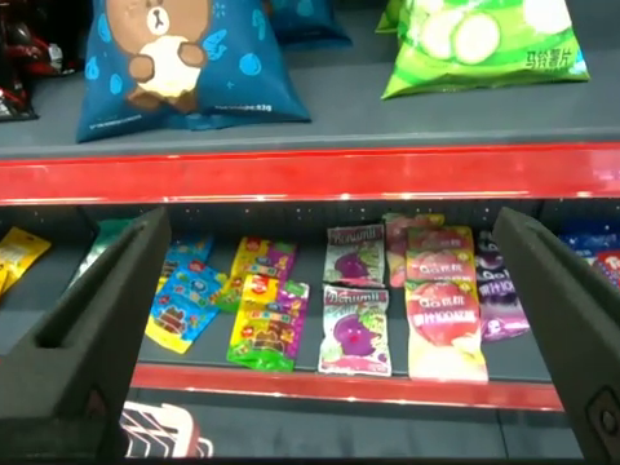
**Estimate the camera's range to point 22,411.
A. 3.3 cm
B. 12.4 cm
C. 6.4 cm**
C

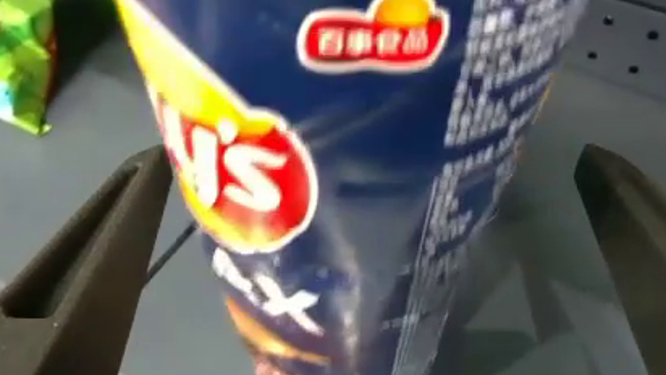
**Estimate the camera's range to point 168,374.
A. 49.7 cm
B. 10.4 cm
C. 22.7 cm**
C

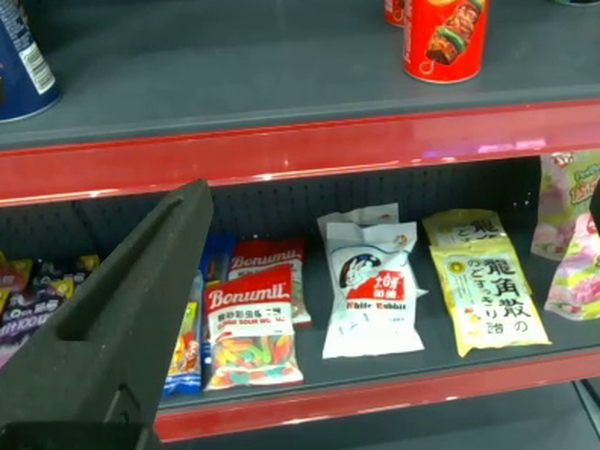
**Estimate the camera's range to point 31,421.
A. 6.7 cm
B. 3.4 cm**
A

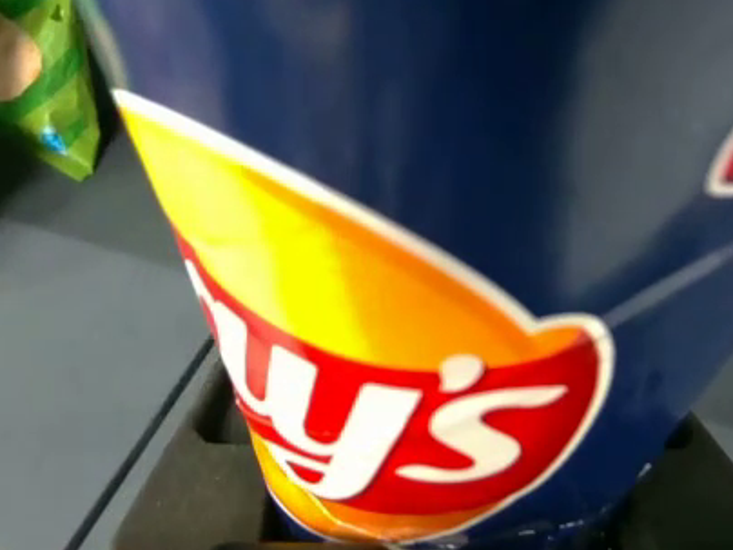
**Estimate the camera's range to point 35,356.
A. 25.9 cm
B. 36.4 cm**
A

